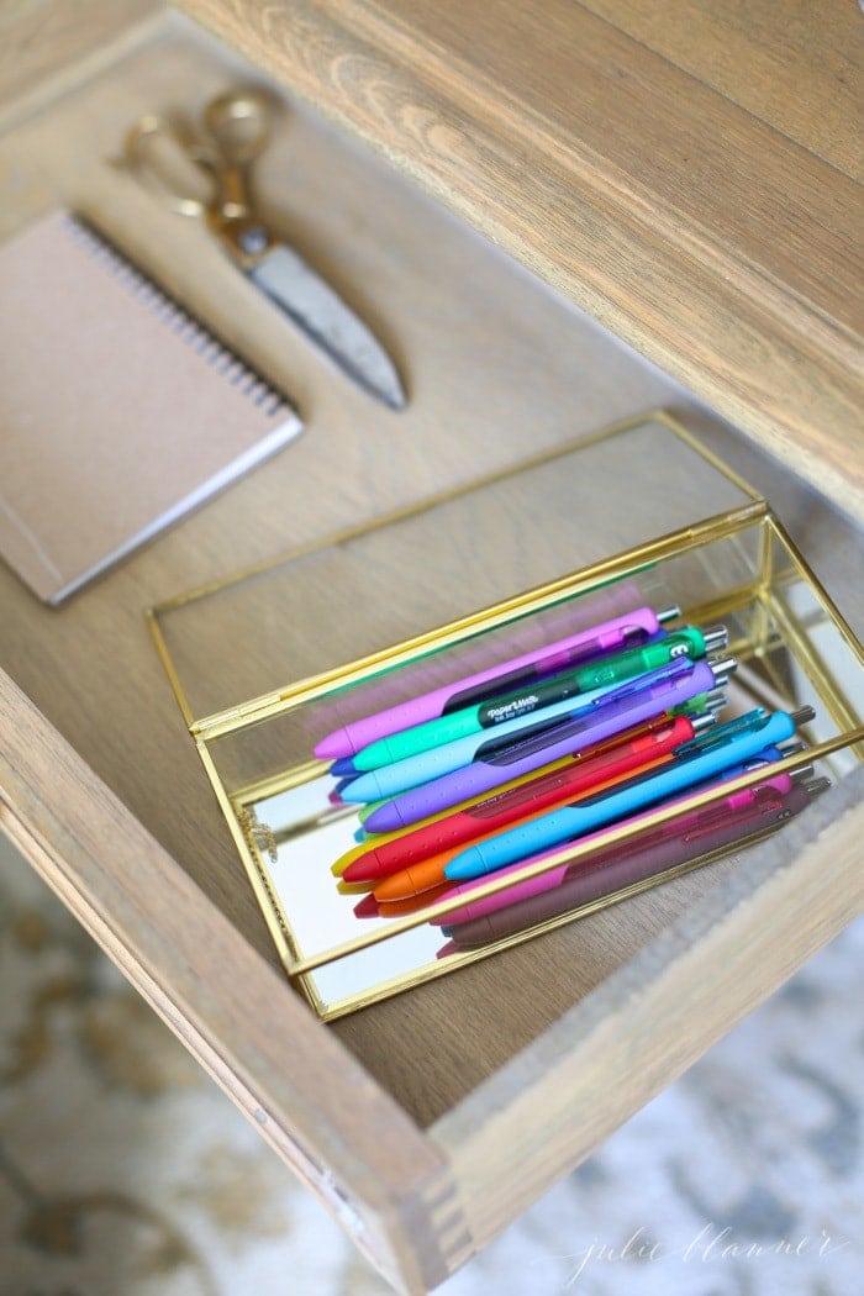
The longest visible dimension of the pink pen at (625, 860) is 13.6 cm.
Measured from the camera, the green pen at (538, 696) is 70.4 cm away.
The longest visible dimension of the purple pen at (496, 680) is 13.5 cm.
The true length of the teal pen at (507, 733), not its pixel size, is 13.1 cm.
